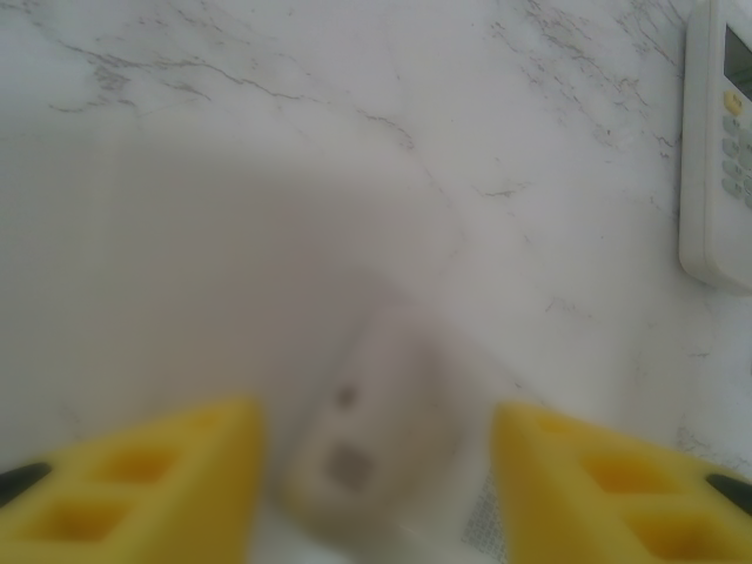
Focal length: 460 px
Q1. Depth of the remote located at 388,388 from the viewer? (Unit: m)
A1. That's 0.096m.

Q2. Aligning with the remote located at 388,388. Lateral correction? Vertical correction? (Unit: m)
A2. 0.002m to the right and 0.006m up, then it's aligned.

